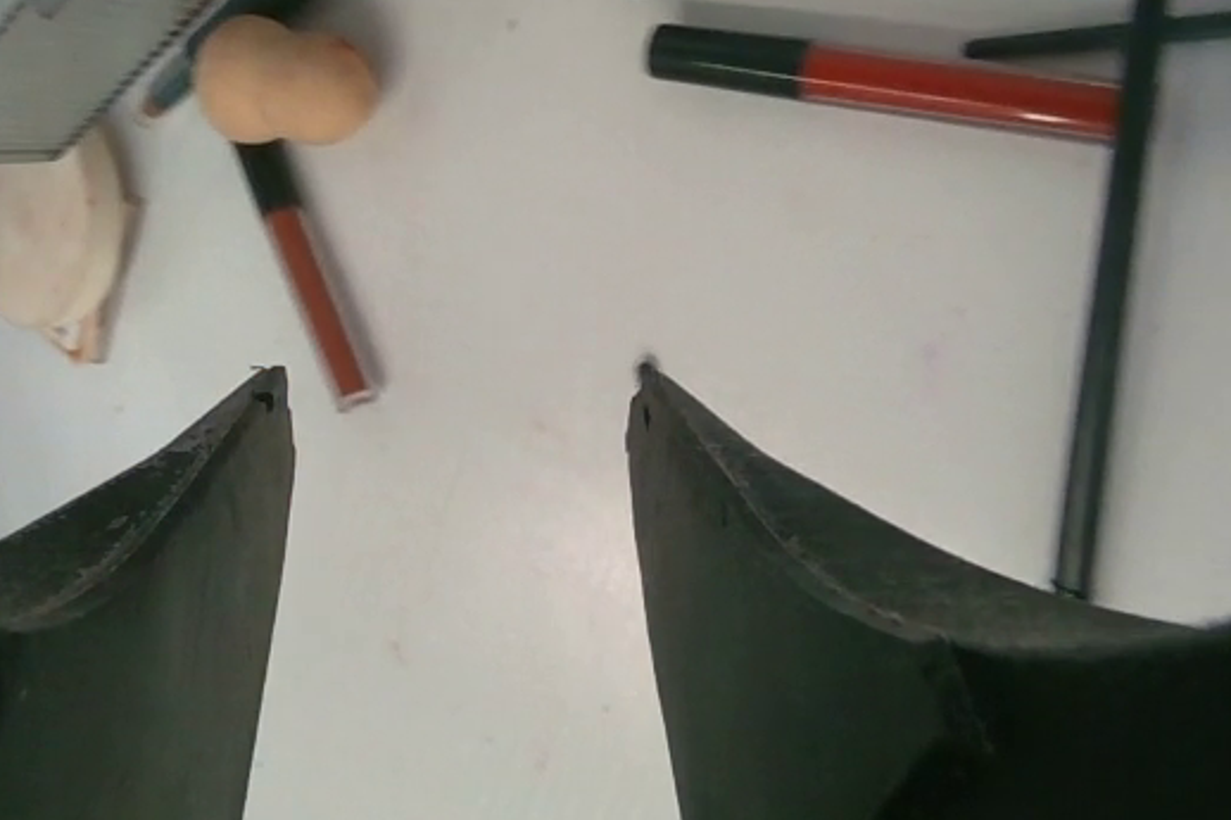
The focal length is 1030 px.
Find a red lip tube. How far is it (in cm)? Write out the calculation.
Position in the image: (787, 70)
Edge pixels: (651, 48), (1114, 113)
Size in the image = √((1114 - 651)² + (113 - 48)²) = 468 px
True size ≈ 9.4 cm
Distance from the camera = focal length · true size / size in the image = 1030 · 9.4 / 468 = 20.7 cm
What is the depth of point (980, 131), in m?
0.209
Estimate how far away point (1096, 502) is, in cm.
19.5
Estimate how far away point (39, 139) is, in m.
0.300
